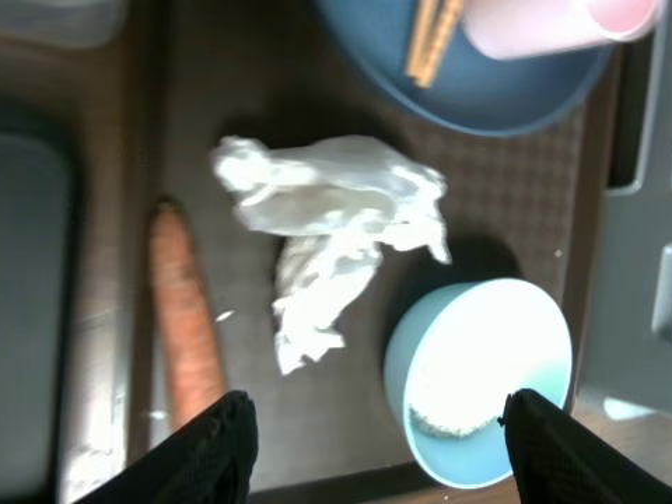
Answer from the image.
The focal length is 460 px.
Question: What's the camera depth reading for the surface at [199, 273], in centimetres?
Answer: 22.4 centimeters

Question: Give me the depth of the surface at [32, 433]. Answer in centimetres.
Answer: 20.6 centimeters

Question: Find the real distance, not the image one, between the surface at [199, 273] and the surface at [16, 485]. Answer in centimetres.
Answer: 11.6 centimeters

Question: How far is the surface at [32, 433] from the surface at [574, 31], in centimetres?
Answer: 30.0 centimeters

